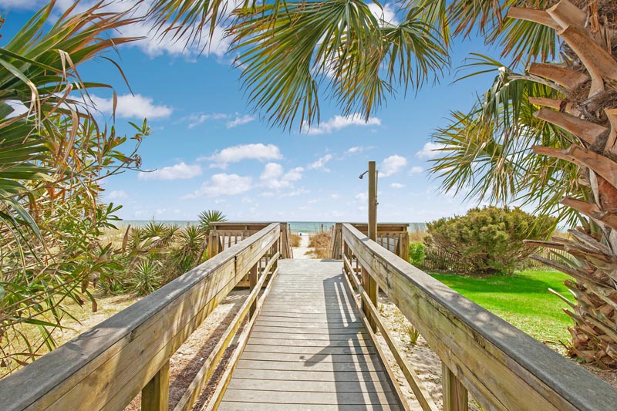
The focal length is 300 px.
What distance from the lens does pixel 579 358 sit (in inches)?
127

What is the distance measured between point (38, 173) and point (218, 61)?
264cm

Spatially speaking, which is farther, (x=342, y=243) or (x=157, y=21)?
(x=342, y=243)

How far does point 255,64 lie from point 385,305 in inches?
200

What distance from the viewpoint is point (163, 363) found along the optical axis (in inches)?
47.0

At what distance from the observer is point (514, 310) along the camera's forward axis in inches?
239

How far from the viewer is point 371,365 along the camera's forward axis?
2.47 meters

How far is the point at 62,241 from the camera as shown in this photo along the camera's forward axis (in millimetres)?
2385

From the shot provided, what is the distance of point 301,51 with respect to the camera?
2.87 metres

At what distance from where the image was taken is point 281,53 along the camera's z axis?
2826 mm

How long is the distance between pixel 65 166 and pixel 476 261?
459 inches

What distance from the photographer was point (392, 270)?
196 centimetres

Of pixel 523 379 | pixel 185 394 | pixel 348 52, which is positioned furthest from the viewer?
pixel 348 52

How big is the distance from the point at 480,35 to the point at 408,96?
1.10 m

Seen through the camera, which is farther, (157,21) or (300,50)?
(300,50)

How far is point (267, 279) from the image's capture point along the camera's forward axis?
219 inches

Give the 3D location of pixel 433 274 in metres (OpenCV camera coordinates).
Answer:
(4.28, 2.39, 10.34)

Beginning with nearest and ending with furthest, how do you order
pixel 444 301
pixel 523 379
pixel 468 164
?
pixel 523 379
pixel 444 301
pixel 468 164

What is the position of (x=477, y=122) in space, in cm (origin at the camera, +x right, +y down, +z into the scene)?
(170, -84, 304)

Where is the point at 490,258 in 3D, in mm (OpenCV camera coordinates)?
(6180, 1811, 10234)

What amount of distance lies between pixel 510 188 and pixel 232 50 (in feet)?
11.5

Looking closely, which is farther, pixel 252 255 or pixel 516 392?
pixel 252 255

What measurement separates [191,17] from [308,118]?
64.1 inches
